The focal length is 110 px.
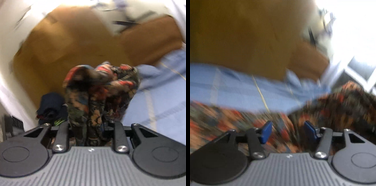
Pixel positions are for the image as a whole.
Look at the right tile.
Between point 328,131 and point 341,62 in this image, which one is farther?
point 341,62

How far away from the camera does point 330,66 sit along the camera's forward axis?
657 millimetres

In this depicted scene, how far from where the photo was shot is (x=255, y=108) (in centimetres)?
29.3

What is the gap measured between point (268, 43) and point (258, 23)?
93 mm

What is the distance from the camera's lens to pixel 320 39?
0.488 metres

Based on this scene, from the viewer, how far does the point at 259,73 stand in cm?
45.3

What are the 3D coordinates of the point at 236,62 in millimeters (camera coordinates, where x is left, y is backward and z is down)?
(185, -377, -121)

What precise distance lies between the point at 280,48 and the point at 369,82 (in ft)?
1.885

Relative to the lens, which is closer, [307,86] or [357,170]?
[357,170]

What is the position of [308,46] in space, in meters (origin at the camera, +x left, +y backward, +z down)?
(-0.126, -0.490, -0.234)

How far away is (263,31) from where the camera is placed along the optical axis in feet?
1.146

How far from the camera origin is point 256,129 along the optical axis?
9.9 centimetres

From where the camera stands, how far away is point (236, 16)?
0.267 metres

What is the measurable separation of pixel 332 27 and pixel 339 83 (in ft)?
1.335

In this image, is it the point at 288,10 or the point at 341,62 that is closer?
the point at 288,10

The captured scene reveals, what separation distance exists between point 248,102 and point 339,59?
2.208 ft

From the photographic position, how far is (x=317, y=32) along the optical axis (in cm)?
45.5
